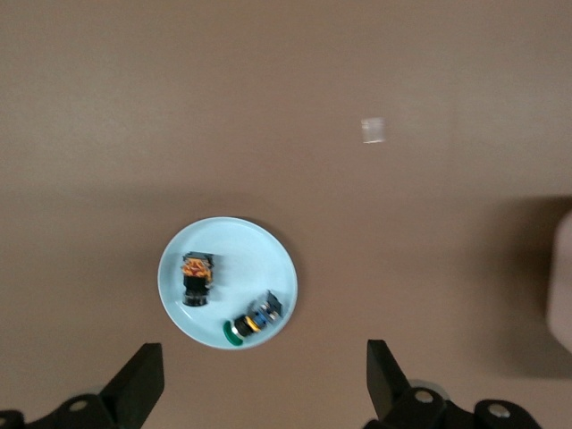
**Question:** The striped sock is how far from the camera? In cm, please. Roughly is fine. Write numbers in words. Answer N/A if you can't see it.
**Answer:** N/A

